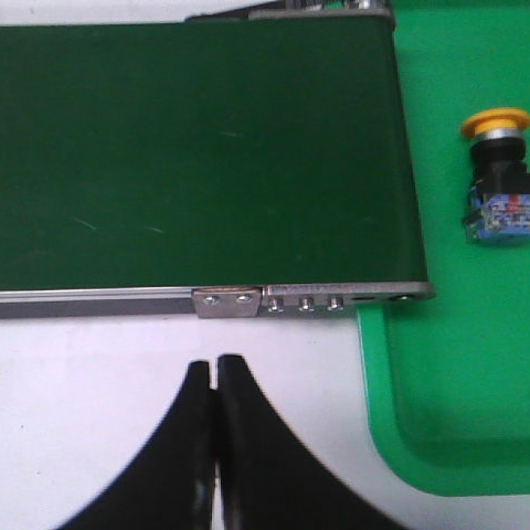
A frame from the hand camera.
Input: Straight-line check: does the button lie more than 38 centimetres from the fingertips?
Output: No.
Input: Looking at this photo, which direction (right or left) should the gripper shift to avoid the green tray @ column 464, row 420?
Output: Left.
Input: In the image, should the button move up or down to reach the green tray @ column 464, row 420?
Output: Down.
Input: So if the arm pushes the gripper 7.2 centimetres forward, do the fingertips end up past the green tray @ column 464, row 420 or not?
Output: No.
